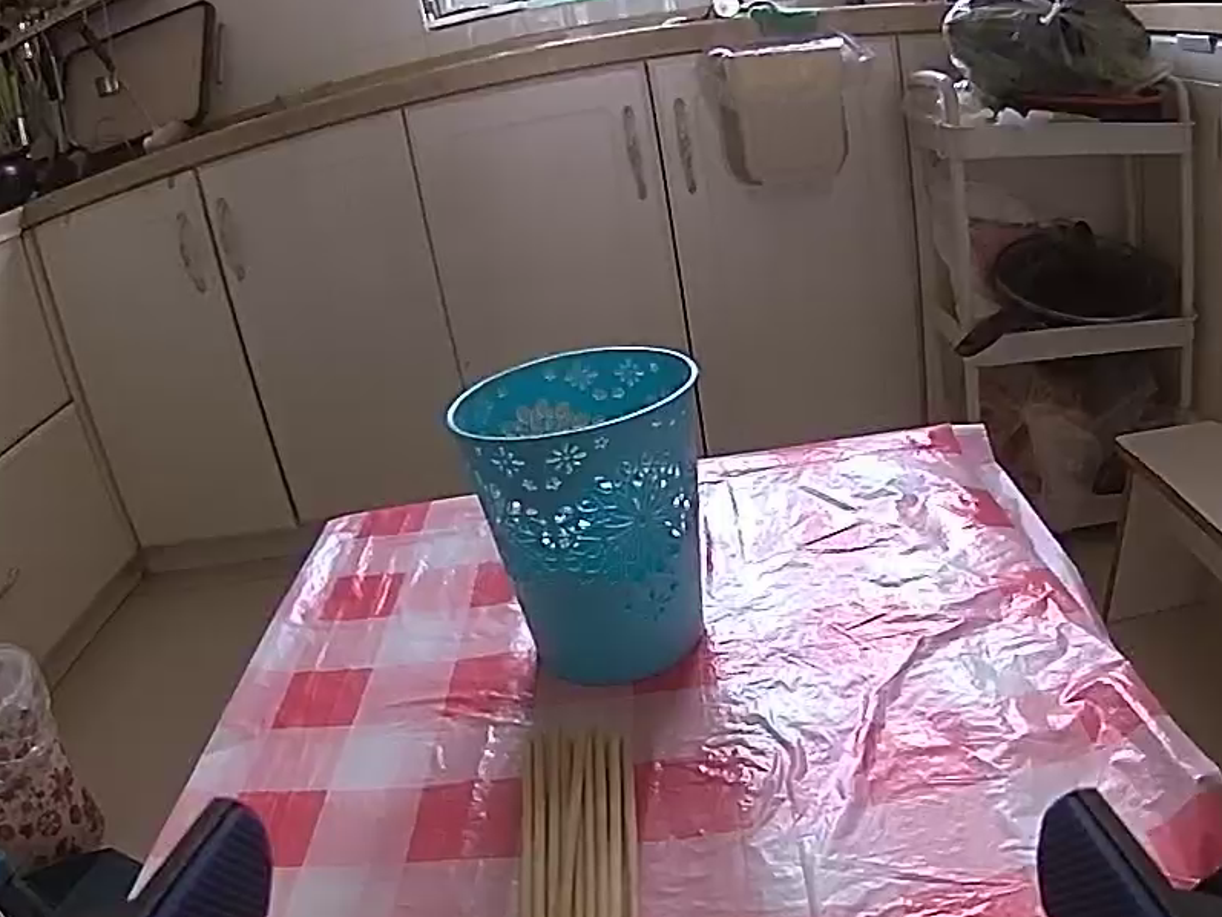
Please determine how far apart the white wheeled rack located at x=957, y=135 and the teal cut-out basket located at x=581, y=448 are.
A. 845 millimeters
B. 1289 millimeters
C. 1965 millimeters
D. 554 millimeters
A.
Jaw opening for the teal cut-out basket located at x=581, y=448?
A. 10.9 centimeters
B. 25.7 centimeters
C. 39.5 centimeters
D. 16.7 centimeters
A.
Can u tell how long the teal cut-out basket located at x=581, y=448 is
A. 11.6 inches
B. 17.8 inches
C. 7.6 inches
C.
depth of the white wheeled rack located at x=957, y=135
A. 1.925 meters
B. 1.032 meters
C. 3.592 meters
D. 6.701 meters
B.
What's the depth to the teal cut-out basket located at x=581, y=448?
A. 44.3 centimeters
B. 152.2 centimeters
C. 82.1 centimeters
A.
